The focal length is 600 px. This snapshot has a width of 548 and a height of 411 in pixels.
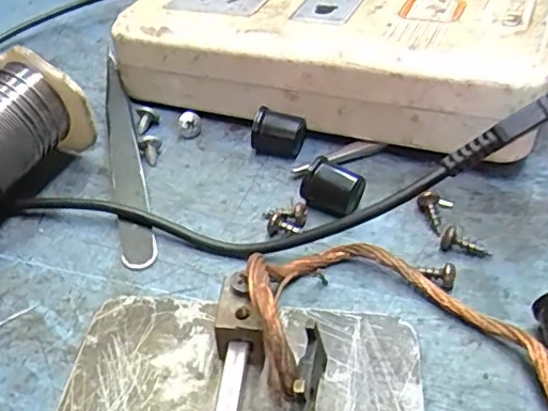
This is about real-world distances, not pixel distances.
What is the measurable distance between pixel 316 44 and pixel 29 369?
0.124 m

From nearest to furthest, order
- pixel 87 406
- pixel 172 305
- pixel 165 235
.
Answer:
pixel 87 406 → pixel 172 305 → pixel 165 235

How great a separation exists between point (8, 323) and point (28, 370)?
0.016 m

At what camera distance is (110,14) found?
0.969 feet

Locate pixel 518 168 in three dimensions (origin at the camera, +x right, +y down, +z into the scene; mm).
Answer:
(75, -11, 191)

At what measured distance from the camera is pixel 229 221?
18.2 cm

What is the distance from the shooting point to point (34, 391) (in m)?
0.140

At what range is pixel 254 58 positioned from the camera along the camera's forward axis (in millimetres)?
196

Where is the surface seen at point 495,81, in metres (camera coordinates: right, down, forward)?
(0.059, -0.033, 0.168)

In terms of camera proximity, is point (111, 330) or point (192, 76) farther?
point (192, 76)

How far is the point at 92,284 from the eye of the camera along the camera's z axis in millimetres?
165

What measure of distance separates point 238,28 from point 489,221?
9.9cm

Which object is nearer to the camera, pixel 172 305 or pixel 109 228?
pixel 172 305

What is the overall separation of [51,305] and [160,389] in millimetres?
45

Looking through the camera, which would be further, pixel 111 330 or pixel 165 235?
pixel 165 235

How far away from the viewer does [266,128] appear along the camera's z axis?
0.657 ft

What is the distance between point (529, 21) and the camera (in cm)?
18.3

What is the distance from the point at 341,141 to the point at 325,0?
0.160ft

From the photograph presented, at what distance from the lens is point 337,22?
194mm

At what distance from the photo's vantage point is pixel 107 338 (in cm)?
14.5

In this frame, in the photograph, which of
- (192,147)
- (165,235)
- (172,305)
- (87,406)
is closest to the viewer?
(87,406)

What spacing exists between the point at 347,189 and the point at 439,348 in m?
0.052

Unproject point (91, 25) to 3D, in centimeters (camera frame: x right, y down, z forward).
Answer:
(-8.9, -8.8, 29.1)
